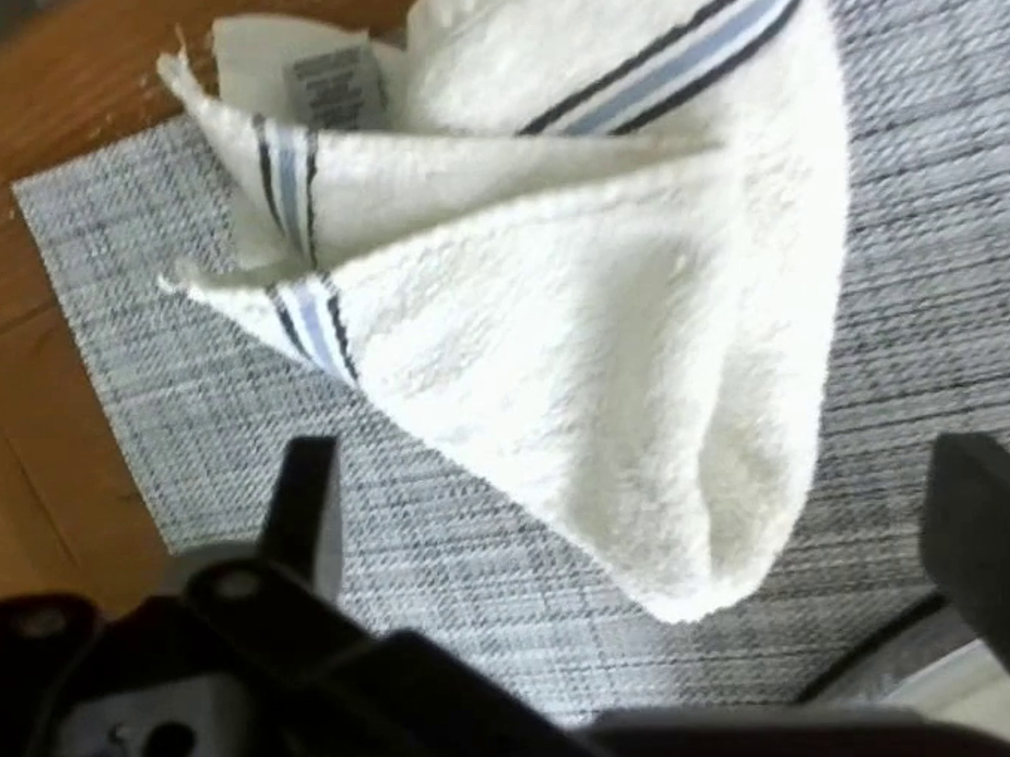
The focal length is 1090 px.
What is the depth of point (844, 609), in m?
0.33
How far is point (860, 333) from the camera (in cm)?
29.8
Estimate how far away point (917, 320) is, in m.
0.29
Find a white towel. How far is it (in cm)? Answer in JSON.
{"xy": [540, 259], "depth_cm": 26.9}
